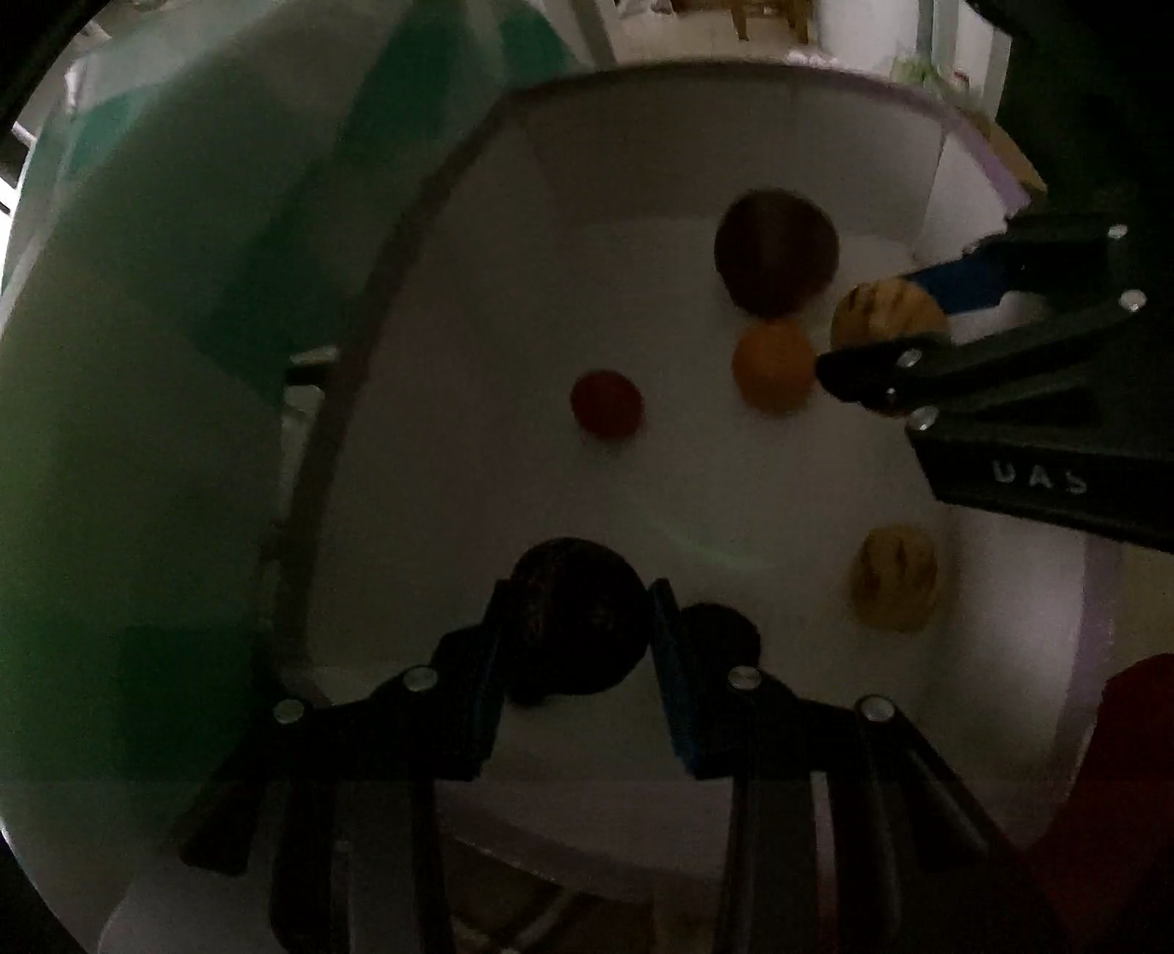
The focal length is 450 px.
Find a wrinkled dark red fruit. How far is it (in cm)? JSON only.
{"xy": [605, 402], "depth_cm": 20.0}
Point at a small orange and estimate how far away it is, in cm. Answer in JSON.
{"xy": [772, 362], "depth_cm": 17.8}
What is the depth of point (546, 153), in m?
0.212
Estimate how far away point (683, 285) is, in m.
0.231
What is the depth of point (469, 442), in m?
0.211
